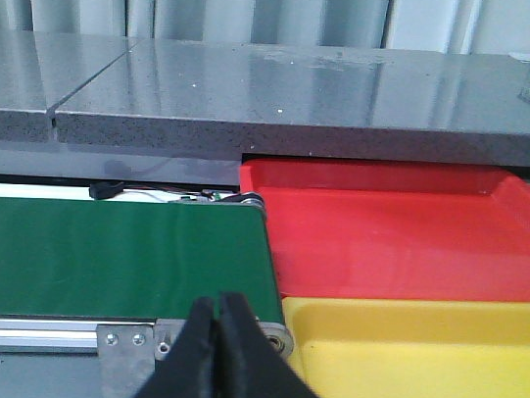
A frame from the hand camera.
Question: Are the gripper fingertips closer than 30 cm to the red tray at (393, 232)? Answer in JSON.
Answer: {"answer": false}

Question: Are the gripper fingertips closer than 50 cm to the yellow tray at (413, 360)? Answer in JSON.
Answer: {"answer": true}

